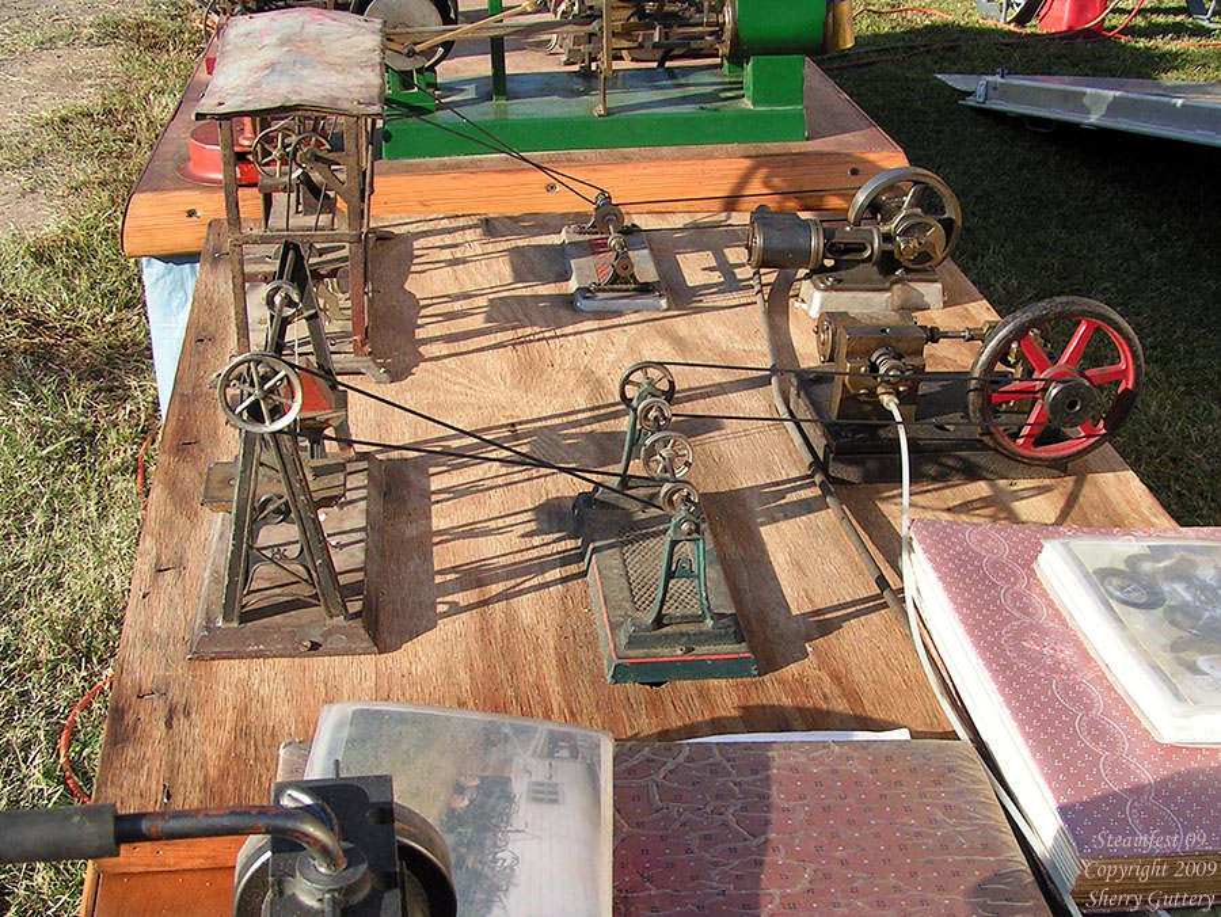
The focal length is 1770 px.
(1) Depth to the green engine base at 577,120, please. Reply in plain English.
Solution: Approximately 5.3 feet.
(2) what is distance of the black rubber hose at 818,467 to the camera
Reply in plain English.
Solution: Roughly 4.2 feet.
(3) How far is point 866,723 from me, looking through this camera? Reply in plain English.
Solution: That's 3.6 feet.
(4) I want to know how far point 562,156 is from the camera. Reply in plain English.
Solution: About 5.3 feet from the camera.
(5) Does point 463,737 fall at a range of less than 5 feet from the camera? (yes/no)
Solution: Yes.
